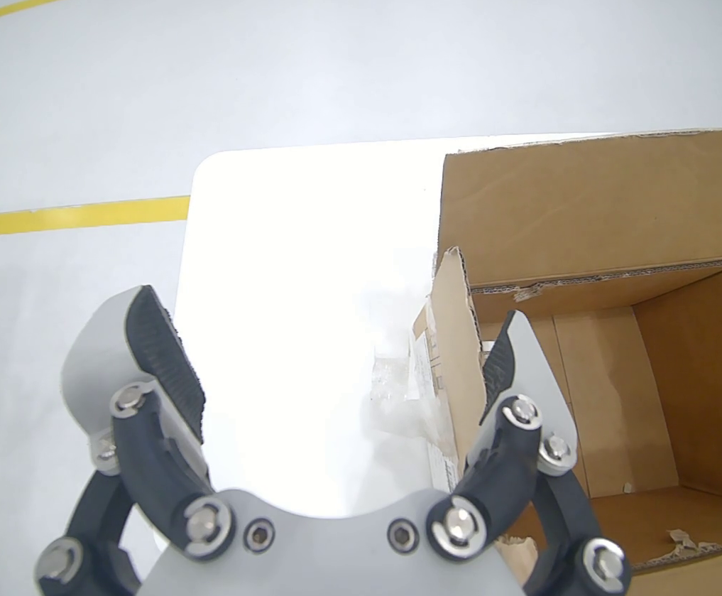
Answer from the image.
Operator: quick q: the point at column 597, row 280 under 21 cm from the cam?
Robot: No.
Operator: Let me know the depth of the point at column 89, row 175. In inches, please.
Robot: ~48.8 in.
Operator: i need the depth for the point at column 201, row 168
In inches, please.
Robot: ~20.8 in.
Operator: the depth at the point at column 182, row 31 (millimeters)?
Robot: ~1425 mm.
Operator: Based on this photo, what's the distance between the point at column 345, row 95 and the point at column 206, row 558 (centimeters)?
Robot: ~151.0 cm.
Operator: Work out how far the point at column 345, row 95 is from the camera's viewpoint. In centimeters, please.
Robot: ~130.8 cm.
